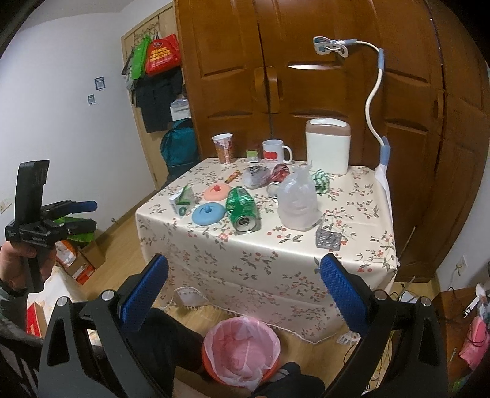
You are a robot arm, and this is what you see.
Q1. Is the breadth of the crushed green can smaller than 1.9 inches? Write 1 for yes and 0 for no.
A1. 0

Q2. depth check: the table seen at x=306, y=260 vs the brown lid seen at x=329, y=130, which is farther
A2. the brown lid

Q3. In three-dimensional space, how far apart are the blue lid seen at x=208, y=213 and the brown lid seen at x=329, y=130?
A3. 19 inches

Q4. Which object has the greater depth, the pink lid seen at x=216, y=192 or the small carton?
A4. the pink lid

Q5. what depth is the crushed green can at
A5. 17 inches

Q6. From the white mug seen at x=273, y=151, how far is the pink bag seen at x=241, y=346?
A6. 36 inches

